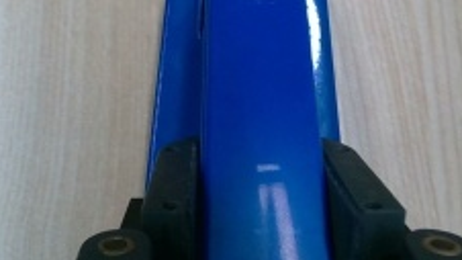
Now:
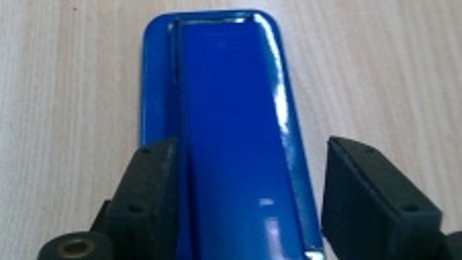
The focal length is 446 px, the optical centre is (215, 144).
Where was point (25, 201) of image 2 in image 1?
[9, 174]
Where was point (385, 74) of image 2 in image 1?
[399, 48]
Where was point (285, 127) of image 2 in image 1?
moved
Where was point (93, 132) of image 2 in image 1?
[80, 102]
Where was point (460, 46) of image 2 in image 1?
out of view
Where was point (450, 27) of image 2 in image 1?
out of view
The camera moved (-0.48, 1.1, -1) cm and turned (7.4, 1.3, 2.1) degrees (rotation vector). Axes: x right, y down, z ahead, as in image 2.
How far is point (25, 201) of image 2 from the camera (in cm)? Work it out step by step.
Match in image 1: (9, 174)
Lens distortion: small
Without the rotation = (9, 174) rotated by (-7.4, -1.3, -2.1) degrees = (-5, 241)
Shift in y = 241 − 201 = 40 px
Pixels from centre = 241 − 144 = 97 px
Depth = (focal length × move down − pixels from centre × move ahead) ÷ shift = (446 × 1.1 − 97 × (-1)) ÷ 40 = (490.6 − (-97)) ÷ 40 = 587.6 ÷ 40 = 14.7 cm
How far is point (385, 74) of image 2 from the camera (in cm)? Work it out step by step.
Match in image 1: (399, 48)
Lens distortion: small
Without the rotation = (399, 48) rotated by (-7.4, -1.3, -2.1) degrees = (381, 101)
Shift in y = 101 − 74 = 27 px
Pixels from centre = 101 − 144 = -43 px
Depth = (focal length × move down − pixels from centre × move ahead) ÷ shift = (446 × 1.1 − (-43) × (-1)) ÷ 27 = (490.6 − 43) ÷ 27 = 447.6 ÷ 27 = 16.6 cm
